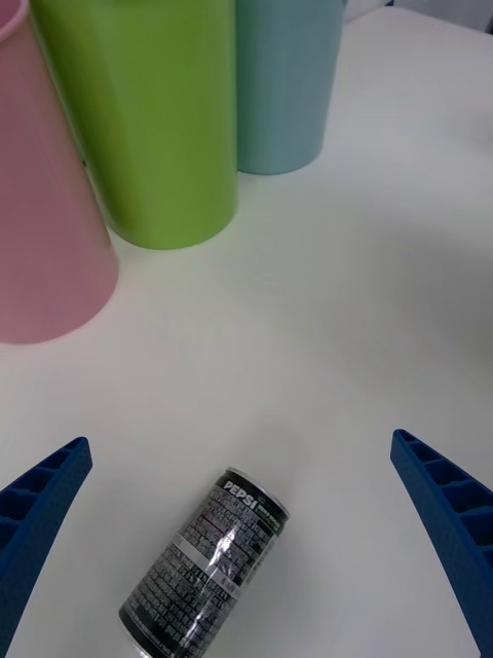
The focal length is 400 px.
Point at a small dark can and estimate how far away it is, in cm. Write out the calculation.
Location: (203, 564)
Edge pixels: (166, 546), (239, 599)
Size in pixels = √((239 - 166)² + (599 - 546)²) = 90 px
Real size ≈ 5.1 cm
Depth = focal length · real size / size in pixels = 400 · 5.1 / 90 = 22.7 cm
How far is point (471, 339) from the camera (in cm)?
35.3
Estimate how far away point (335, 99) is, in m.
0.588
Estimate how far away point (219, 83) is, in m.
0.319
